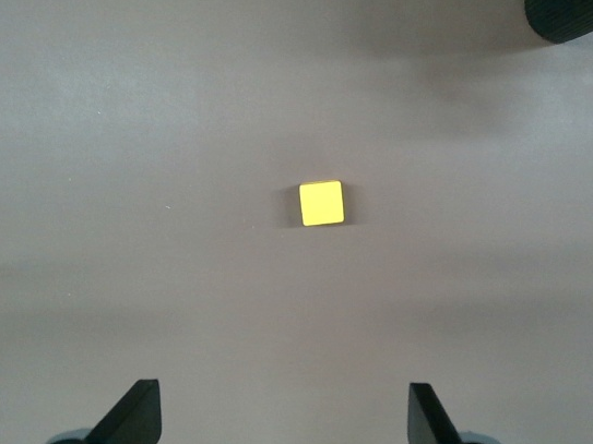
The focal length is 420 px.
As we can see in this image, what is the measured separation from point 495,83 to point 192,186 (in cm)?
40.7

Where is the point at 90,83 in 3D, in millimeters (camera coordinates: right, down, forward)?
(-258, -173, 545)

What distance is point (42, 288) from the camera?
0.593m

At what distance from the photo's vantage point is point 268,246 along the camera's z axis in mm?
570

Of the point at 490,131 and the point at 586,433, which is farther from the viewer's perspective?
the point at 586,433

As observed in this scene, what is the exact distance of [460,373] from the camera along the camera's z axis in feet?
1.929

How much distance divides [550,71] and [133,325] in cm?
64.6

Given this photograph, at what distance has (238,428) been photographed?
0.616 m

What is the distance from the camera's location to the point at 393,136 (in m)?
0.540

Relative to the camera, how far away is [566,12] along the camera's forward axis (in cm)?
44.0

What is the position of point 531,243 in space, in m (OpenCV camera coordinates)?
(0.317, 0.029, 0.554)

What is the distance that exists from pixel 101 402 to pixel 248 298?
274mm

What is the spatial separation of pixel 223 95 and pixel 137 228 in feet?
0.687

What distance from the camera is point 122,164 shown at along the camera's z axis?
1.837 feet

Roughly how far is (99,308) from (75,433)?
0.198 m

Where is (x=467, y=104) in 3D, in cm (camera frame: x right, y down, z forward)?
(21.7, -14.9, 52.9)

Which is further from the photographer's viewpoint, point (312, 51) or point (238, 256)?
point (238, 256)

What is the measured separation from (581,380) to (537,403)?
0.071 meters

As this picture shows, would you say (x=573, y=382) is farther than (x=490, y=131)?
Yes

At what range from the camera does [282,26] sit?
525mm

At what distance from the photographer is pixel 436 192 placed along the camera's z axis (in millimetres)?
548
